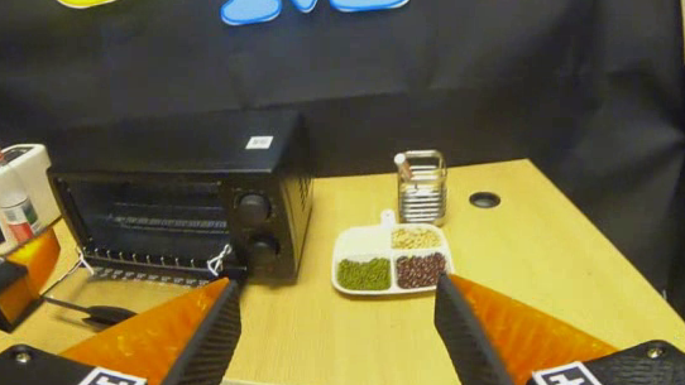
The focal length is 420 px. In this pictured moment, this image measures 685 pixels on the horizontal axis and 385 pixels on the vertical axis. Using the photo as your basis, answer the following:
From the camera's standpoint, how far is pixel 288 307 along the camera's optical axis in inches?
18.83

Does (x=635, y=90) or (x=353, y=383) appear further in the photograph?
(x=635, y=90)

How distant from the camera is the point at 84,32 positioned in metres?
0.648

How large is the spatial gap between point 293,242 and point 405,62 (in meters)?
0.411

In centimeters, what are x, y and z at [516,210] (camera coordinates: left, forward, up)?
(-27.8, 61.4, -4.2)

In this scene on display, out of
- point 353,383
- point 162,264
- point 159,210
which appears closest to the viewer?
point 353,383

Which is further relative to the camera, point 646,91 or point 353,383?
point 646,91

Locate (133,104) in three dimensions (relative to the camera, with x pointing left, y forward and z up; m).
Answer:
(0.426, 0.727, 0.187)

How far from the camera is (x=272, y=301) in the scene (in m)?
0.491

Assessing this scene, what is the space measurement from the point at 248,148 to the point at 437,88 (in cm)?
38.3

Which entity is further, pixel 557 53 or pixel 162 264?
pixel 557 53

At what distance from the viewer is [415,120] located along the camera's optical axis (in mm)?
726

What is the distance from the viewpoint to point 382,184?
0.754 meters

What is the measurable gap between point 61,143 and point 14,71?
0.754 feet

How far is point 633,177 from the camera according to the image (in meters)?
0.746

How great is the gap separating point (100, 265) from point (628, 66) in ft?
3.323

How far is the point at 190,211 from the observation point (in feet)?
1.989

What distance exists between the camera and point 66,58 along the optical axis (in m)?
0.676

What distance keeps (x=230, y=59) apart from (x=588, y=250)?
686mm

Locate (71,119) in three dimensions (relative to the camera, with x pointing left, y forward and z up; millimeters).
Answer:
(603, 743, 154)

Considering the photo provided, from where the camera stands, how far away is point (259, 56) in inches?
26.49

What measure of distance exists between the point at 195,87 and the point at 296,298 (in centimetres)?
48.3

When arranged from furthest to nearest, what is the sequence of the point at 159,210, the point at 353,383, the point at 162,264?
the point at 159,210 > the point at 162,264 > the point at 353,383
